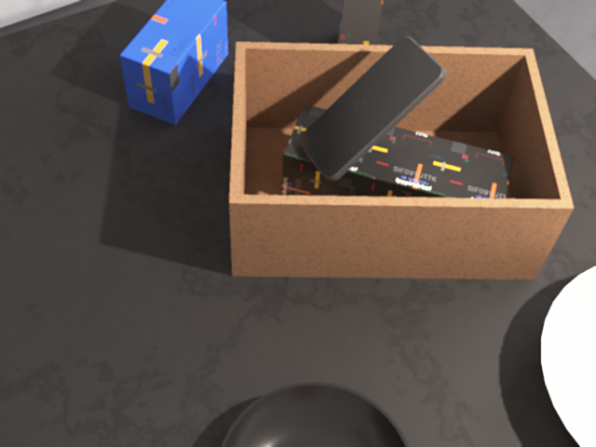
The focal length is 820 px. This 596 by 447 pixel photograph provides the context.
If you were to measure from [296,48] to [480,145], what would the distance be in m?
0.24

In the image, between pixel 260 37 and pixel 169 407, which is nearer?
pixel 169 407

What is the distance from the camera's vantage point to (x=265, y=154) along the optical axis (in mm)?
886

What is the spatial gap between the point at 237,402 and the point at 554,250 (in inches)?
14.14

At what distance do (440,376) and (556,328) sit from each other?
0.377 ft

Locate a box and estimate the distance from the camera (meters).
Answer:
[175,57], 0.856 meters

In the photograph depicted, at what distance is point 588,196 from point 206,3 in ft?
1.53

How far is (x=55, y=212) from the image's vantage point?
32.77 inches

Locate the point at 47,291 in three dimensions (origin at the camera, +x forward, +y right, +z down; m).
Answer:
(0.780, -0.239, 0.064)

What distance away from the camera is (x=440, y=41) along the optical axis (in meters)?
1.00

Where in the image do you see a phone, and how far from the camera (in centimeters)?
(371, 108), 75.9 centimeters

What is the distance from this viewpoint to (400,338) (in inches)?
30.23

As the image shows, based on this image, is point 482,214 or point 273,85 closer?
point 482,214

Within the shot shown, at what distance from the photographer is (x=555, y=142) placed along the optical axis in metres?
0.76

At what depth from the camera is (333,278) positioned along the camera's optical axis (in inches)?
31.58

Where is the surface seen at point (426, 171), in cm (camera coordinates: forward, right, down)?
(78.7, 12.3, -5.0)

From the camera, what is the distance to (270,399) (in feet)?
2.29

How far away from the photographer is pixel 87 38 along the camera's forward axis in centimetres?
98.0

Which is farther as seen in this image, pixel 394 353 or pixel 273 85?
pixel 273 85
